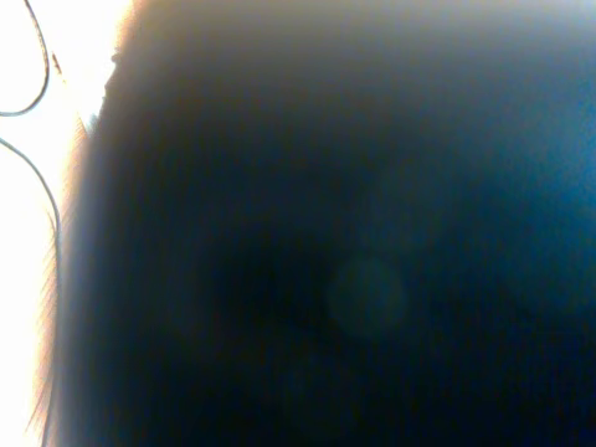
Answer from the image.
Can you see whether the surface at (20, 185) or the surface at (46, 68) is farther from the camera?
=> surface at (46, 68)
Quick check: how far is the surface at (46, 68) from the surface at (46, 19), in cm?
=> 6.2
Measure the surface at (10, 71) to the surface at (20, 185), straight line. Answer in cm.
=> 11.7
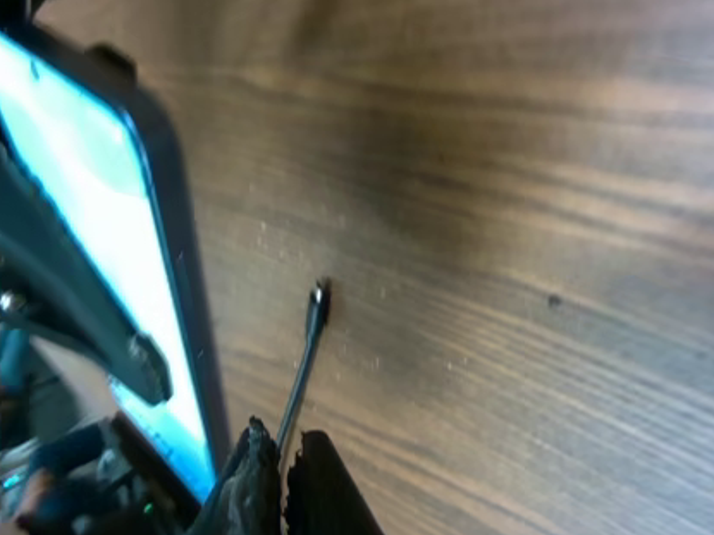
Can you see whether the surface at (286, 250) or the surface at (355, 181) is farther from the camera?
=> surface at (286, 250)
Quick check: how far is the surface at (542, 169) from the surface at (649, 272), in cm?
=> 4.3
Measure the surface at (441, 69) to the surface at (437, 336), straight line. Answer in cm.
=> 10.4
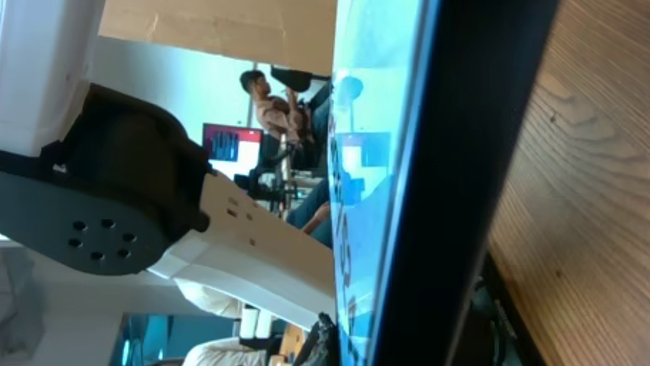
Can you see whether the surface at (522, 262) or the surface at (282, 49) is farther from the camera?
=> surface at (282, 49)
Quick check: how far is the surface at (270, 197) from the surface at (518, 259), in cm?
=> 244.3
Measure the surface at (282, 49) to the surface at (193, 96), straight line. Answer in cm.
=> 276.9
